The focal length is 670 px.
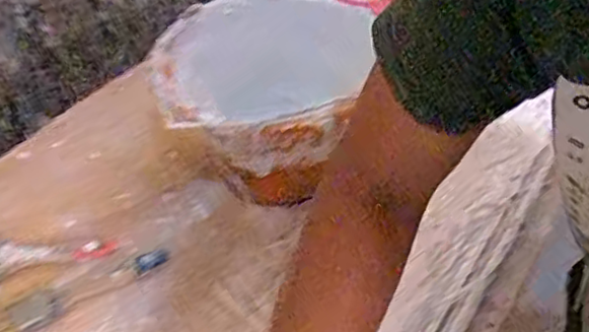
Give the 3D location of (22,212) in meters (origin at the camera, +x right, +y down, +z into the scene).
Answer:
(-0.303, 0.052, 0.779)

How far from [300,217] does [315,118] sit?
0.17 metres

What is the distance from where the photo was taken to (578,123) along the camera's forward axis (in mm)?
306

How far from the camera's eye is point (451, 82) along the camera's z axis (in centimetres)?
37.8

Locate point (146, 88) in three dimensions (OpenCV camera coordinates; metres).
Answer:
(-0.193, -0.101, 0.896)

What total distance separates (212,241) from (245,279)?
0.07m

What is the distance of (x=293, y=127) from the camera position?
63.3cm

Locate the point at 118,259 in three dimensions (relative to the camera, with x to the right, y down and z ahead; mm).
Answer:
(-185, 98, 727)

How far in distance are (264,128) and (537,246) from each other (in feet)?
1.13

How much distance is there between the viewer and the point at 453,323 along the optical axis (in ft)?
2.01

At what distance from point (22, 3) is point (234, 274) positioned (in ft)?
2.90

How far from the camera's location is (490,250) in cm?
66.8

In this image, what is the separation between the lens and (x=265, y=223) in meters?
0.77

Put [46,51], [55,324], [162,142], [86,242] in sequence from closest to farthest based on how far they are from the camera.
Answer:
[55,324] → [86,242] → [162,142] → [46,51]

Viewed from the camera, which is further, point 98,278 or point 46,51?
point 46,51

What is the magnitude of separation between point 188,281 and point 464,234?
0.29 m

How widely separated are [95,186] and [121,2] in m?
0.84

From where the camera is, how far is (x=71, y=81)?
5.023ft

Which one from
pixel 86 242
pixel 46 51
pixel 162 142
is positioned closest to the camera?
pixel 86 242

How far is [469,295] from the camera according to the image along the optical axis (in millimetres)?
632

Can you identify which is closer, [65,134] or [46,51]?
[65,134]

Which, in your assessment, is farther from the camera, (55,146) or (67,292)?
(55,146)

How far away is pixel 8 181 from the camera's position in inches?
32.23
